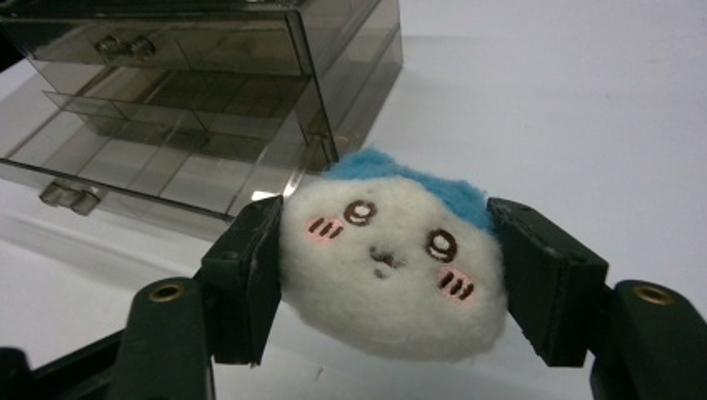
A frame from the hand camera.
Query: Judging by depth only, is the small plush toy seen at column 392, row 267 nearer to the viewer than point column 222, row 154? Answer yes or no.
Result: Yes.
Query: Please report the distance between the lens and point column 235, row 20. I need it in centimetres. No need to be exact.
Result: The camera is 17 cm from point column 235, row 20.
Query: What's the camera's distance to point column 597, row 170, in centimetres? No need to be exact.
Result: It's roughly 20 cm from the lens.
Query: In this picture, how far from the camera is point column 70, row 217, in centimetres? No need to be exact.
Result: I'd say 25 cm.
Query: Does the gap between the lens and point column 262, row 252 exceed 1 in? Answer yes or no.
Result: Yes.
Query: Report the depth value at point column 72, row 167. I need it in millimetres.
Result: It's roughly 281 mm from the lens.
